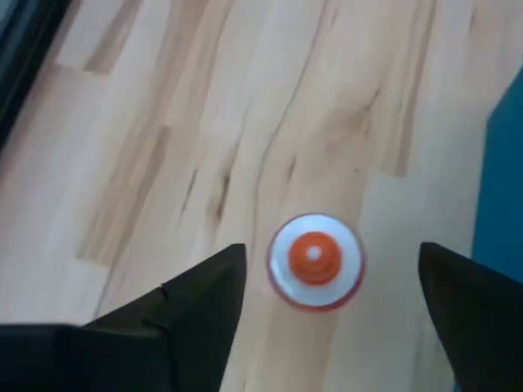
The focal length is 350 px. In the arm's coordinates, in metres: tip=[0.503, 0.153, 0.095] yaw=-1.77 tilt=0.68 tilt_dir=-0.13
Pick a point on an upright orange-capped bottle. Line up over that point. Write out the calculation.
Upright orange-capped bottle: pixel (315, 261)
Spot straight below the gripper: (335, 261)
Error right in the picture ≈ -0.006 m
Error up in the picture ≈ -0.002 m
Picture right, in the arm's axes = (cos(yaw), sin(yaw)) = (cos(-1.77), sin(-1.77)) = (-0.198, -0.980)
Picture up, in the arm's axes = (-sin(yaw), cos(yaw)) = (0.980, -0.198)
Move = error right · picture right + error up · picture up = -0.006 · (-0.198, -0.980) + (-0.002) · (0.980, -0.198) = (-0.001, 0.006) m
Goal = tip + move = (0.503, 0.153) + (-0.001, 0.006) = (0.502, 0.159) m
Length of the move = √((-0.001)² + 0.006²) = 0.006 m
Lined up before the move (within 0.02 m)? 0.006 < 0.02, so yes
